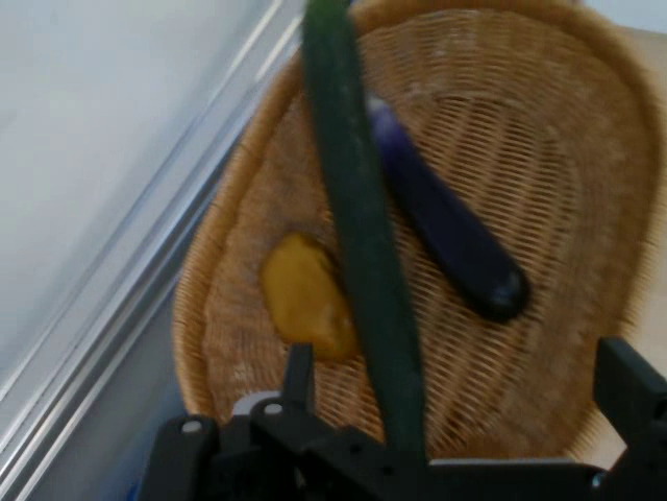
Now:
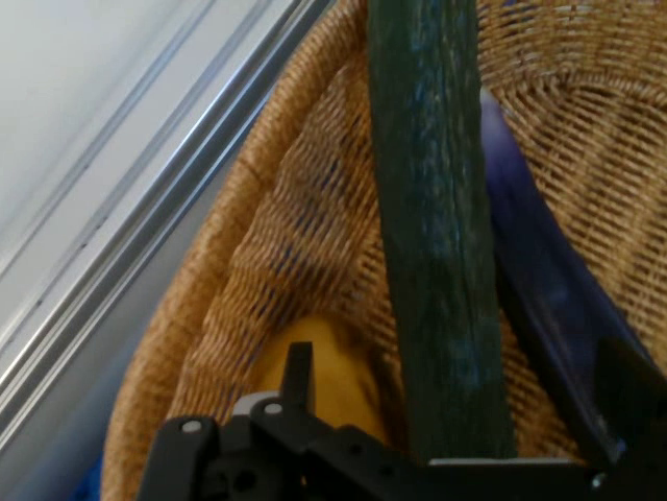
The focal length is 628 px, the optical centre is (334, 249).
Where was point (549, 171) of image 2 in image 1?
[433, 147]
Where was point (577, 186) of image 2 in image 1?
[450, 153]
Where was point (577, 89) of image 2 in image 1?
[445, 99]
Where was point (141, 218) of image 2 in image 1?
[183, 223]
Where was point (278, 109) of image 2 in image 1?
[261, 115]
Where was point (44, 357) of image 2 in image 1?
[123, 318]
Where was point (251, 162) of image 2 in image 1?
[247, 146]
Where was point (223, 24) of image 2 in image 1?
[230, 97]
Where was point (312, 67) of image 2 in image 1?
[279, 92]
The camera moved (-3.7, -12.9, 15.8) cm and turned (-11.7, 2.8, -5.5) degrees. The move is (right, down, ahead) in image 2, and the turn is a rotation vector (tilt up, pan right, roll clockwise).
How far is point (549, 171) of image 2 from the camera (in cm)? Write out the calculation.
In image 1: (433, 147)
Lens distortion: small
Without the rotation = (433, 147) rotated by (11.7, -2.8, 5.5) degrees = (422, 20)
Disparity in y = 20 - 171 = -151 px
Pixels from centre = 20 - 249 = -229 px
Depth = (focal length * move down - pixels from centre * move ahead) / disparity = (628 * (-12.9) - (-229) * 15.8) / (-151) = (-8101.2 - (-3618.2)) / (-151) = -4483 / (-151) = 29.7 cm
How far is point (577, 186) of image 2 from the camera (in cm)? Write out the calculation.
In image 1: (450, 153)
Lens distortion: small
Without the rotation = (450, 153) rotated by (11.7, -2.8, 5.5) degrees = (439, 28)
Disparity in y = 28 - 186 = -158 px
Pixels from centre = 28 - 249 = -221 px
Depth = (focal length * move down - pixels from centre * move ahead) / disparity = (628 * (-12.9) - (-221) * 15.8) / (-158) = (-8101.2 - (-3491.8)) / (-158) = -4609.4 / (-158) = 29.2 cm
